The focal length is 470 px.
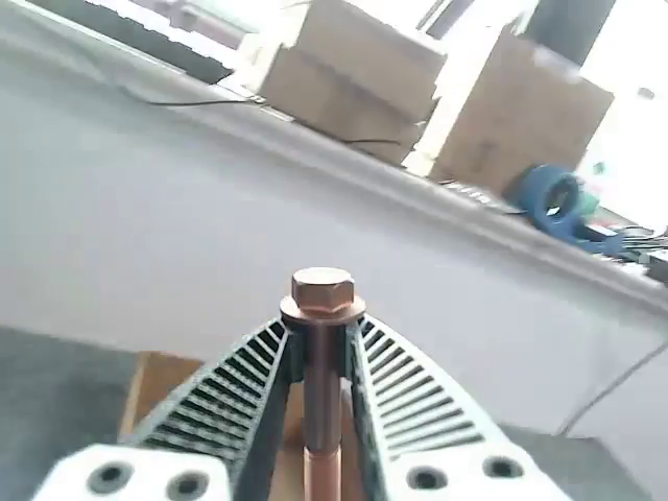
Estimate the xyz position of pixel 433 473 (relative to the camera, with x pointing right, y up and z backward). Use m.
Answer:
(0.016, -0.034, -0.071)

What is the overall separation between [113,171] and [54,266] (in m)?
0.101

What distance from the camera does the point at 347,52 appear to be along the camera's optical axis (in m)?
0.443

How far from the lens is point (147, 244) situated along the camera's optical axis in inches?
17.48

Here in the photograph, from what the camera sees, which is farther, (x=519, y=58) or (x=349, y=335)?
(x=519, y=58)

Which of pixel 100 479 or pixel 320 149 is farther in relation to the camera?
pixel 320 149

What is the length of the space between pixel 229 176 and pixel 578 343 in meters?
0.545

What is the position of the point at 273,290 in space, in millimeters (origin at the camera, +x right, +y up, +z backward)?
(-56, -49, -509)

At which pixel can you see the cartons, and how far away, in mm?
[356, 63], 449 mm

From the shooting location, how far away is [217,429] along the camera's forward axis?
0.085m

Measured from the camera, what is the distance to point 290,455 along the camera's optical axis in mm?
366

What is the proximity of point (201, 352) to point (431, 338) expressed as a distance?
280 millimetres

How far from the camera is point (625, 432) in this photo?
2.496ft

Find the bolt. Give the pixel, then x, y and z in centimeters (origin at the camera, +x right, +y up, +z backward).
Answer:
(323, 313), at (-0.1, -1.6, -11.4)

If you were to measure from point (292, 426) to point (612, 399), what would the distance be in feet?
1.898

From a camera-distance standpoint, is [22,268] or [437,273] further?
[437,273]

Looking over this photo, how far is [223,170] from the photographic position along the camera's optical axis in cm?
44.3

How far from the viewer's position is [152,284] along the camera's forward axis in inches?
18.10

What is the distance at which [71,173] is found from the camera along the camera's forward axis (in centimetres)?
40.0
